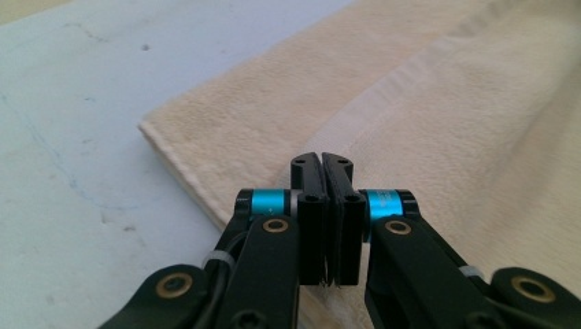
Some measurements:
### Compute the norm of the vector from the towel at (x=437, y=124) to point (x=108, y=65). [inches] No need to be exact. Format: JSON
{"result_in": 9}

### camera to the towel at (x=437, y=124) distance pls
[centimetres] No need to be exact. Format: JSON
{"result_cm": 19}

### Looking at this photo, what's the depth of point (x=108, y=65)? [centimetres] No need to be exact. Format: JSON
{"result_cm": 21}

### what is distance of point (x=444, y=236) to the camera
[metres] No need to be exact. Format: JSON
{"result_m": 0.14}

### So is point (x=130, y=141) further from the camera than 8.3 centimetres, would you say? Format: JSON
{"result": true}

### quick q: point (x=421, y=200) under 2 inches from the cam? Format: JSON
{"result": false}

